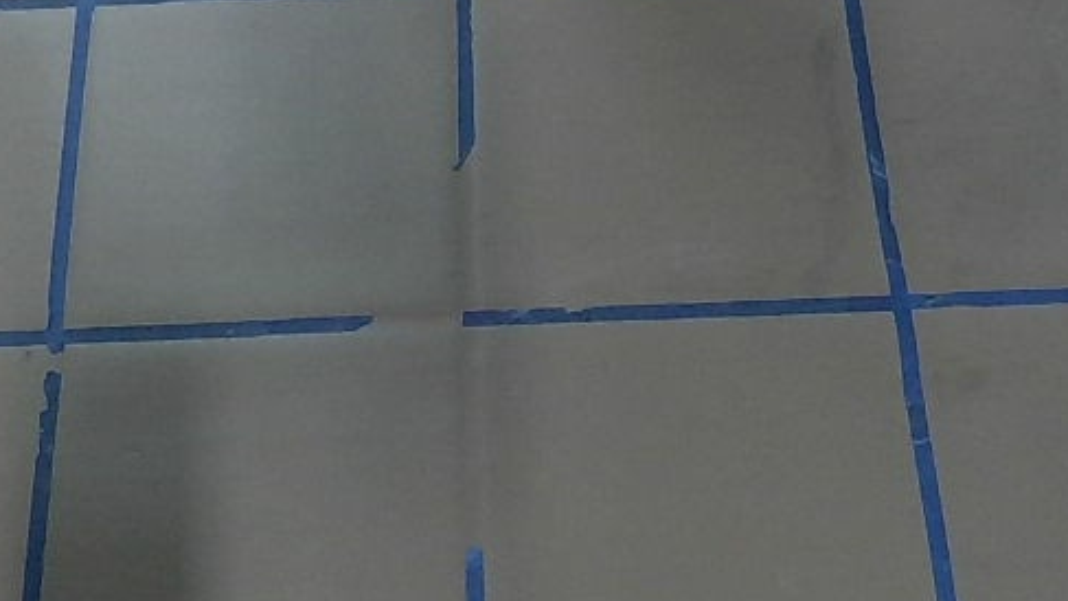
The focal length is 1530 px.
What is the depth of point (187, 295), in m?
0.901
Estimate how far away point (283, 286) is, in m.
0.901
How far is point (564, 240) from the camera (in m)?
0.902
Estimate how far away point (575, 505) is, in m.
0.834
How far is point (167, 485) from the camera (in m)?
0.853
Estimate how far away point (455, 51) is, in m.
0.957
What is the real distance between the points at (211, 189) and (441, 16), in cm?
18.6
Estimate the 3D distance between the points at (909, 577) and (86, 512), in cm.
44.5
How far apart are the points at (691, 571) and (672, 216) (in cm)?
21.5
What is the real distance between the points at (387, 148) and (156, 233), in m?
0.149
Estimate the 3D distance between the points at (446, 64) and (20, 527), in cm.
37.8
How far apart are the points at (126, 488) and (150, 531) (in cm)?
3.2
